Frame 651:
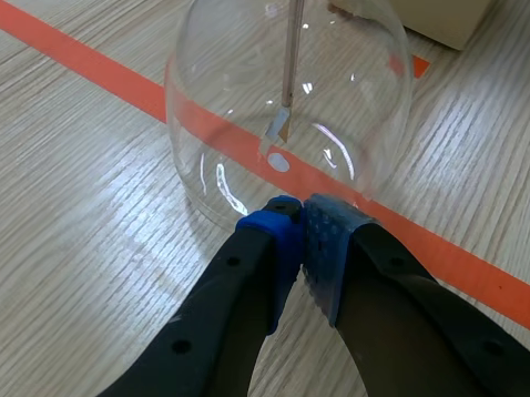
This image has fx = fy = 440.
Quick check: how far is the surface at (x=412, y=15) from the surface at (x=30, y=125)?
~23.0 centimeters
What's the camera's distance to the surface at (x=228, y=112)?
~13.8 centimeters
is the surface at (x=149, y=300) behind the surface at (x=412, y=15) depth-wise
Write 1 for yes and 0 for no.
0
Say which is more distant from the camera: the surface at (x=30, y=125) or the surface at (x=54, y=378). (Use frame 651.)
the surface at (x=30, y=125)
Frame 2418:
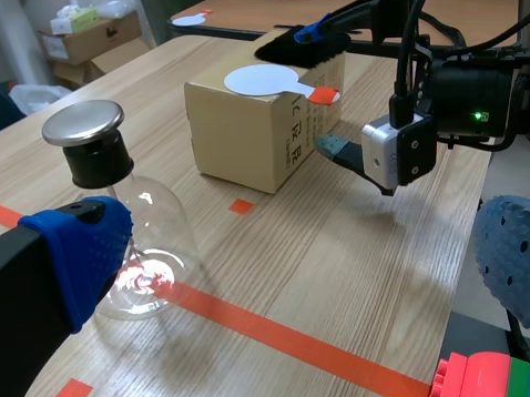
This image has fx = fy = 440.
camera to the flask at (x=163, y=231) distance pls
~31.3 centimeters
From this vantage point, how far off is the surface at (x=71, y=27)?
~204.9 centimeters
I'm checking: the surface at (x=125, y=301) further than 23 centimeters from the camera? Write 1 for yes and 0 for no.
1
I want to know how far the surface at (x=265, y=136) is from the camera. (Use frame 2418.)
~40.1 centimeters
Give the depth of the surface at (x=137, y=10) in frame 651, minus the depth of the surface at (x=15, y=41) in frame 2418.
-188.2 centimeters
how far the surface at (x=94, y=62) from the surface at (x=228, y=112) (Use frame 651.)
~14.7 centimeters
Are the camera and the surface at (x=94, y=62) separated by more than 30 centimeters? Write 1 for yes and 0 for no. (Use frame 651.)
0
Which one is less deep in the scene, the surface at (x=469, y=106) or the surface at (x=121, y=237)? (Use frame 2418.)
the surface at (x=121, y=237)
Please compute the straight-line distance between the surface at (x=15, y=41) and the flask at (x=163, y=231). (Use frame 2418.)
~232.8 centimeters
